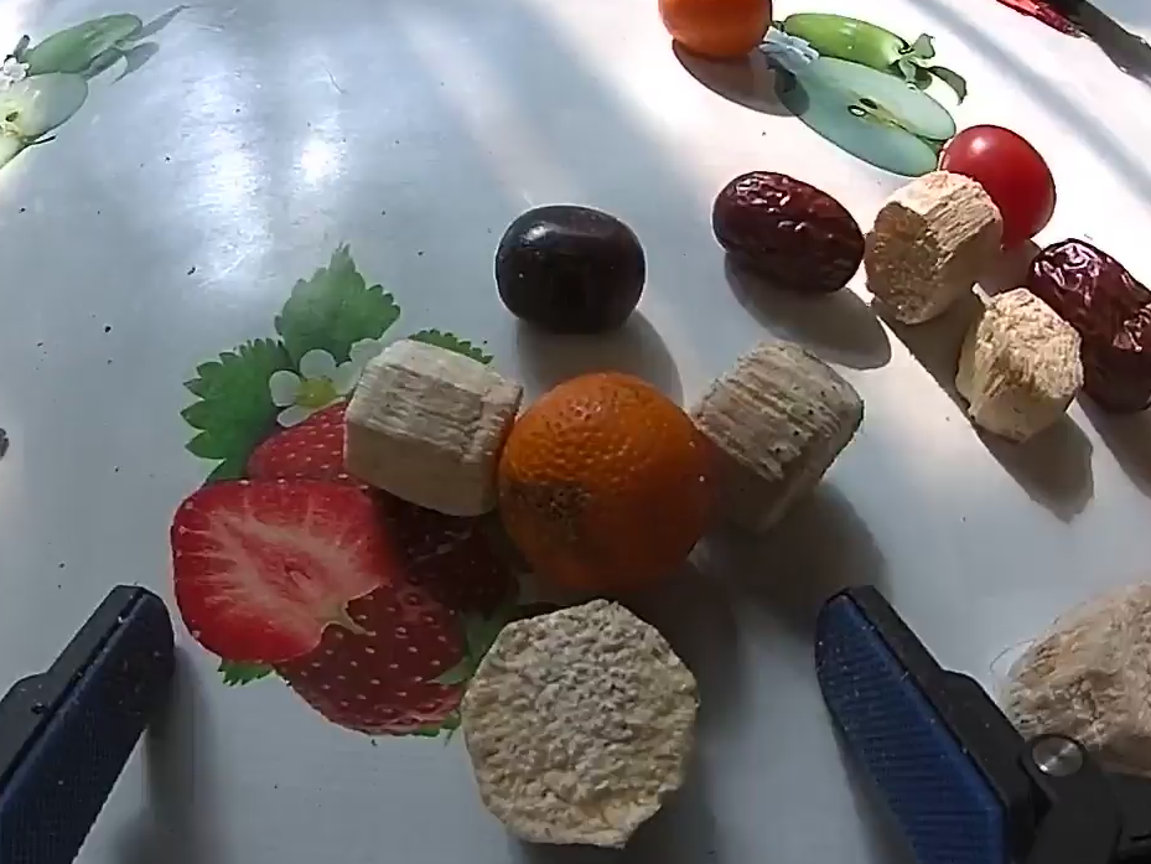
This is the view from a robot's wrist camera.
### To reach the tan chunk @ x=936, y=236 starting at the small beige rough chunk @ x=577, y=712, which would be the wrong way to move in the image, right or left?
Left

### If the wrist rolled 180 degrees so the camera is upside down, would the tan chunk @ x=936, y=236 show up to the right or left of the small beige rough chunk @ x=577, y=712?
Left

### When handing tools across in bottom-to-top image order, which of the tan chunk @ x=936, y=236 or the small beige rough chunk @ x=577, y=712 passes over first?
The small beige rough chunk

